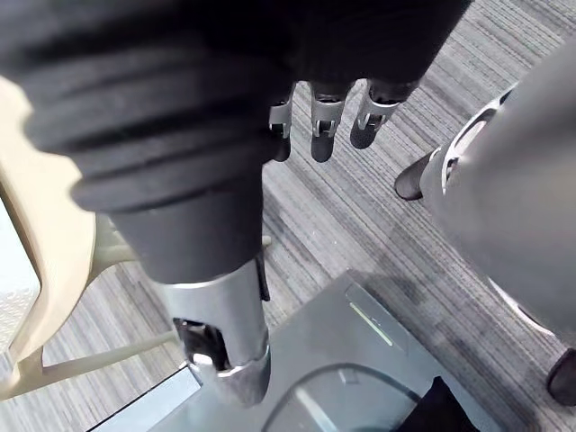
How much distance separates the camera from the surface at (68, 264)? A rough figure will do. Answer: 33 centimetres
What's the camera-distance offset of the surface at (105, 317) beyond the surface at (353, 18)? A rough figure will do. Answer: 90 centimetres
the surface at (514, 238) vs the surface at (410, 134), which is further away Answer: The surface at (410, 134)
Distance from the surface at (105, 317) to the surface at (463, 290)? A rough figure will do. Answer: 107 centimetres
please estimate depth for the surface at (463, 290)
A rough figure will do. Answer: 51 centimetres
